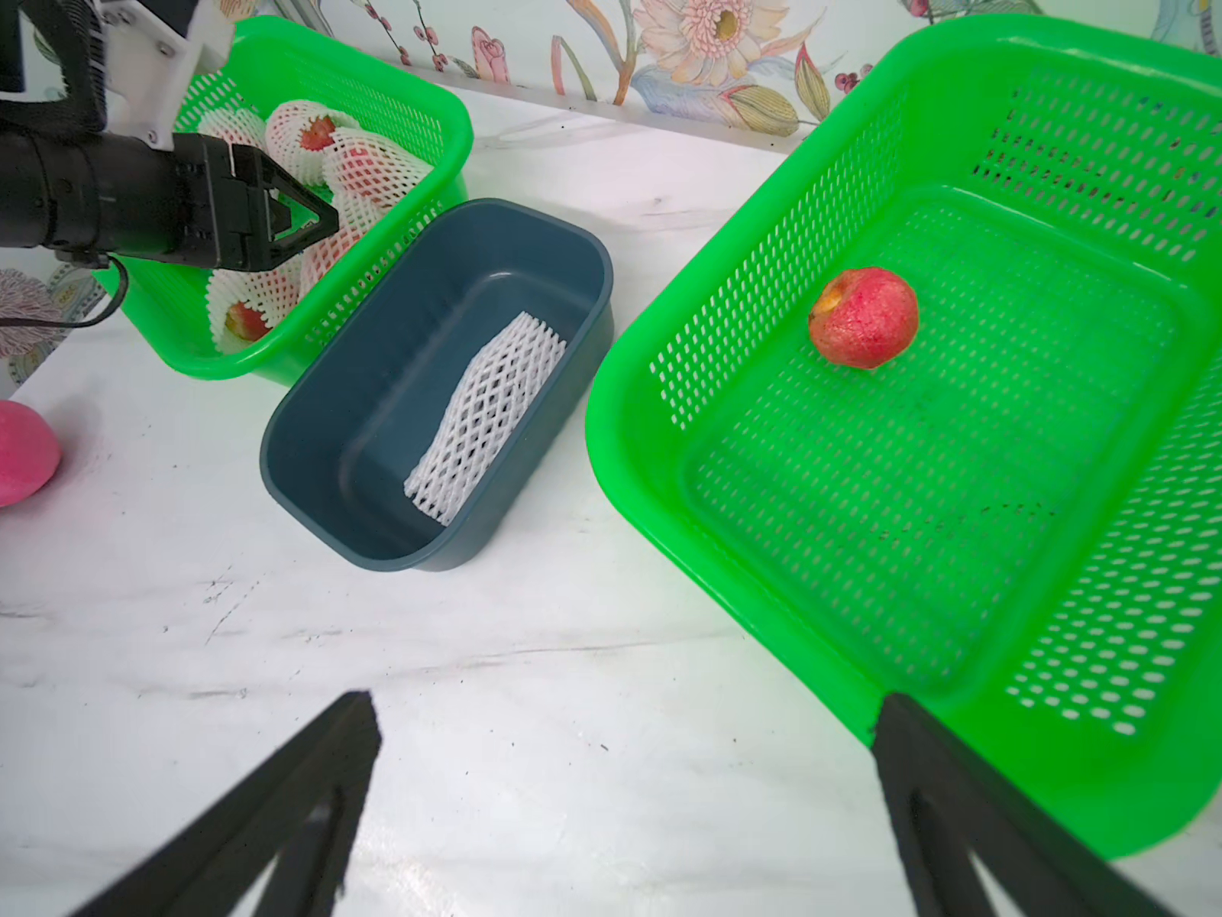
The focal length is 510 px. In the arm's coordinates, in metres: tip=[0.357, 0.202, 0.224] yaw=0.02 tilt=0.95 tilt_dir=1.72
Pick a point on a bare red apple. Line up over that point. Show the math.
Bare red apple: pixel (866, 310)
Where the gripper would land: (693, 726)
Offset right in the picture ≈ 0.113 m
Offset up in the picture ≈ 0.201 m
Picture right, in the arm's axes = (cos(yaw), sin(yaw)) = (cos(0.02), sin(0.02)) = (1.000, 0.020)
Picture up, in the arm's axes = (-sin(yaw), cos(yaw)) = (-0.020, 1.000)
Move = offset right · picture right + offset up · picture up = 0.113 · (1.000, 0.020) + 0.201 · (-0.020, 1.000) = (0.109, 0.203) m
Goal = tip + move = (0.357, 0.202) + (0.109, 0.203) = (0.466, 0.405) m
Distance to move = √(0.109² + 0.203²) = 0.230 m
Lined up to begin with (within 0.02 m)? 0.230 ≥ 0.02, so no
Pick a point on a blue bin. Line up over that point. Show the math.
Blue bin: pixel (495, 262)
Where the gripper would land: (693, 726)
Offset right in the picture ≈ -0.144 m
Offset up in the picture ≈ 0.314 m
Picture right, in the arm's axes = (cos(yaw), sin(yaw)) = (cos(0.02), sin(0.02)) = (1.000, 0.020)
Picture up, in the arm's axes = (-sin(yaw), cos(yaw)) = (-0.020, 1.000)
Move = offset right · picture right + offset up · picture up = -0.144 · (1.000, 0.020) + 0.314 · (-0.020, 1.000) = (-0.150, 0.311) m
Goal = tip + move = (0.357, 0.202) + (-0.150, 0.311) = (0.207, 0.513) m
Distance to move = √((-0.150)² + 0.311²) = 0.345 m
Lined up to begin with (within 0.02 m)? 0.345 ≥ 0.02, so no
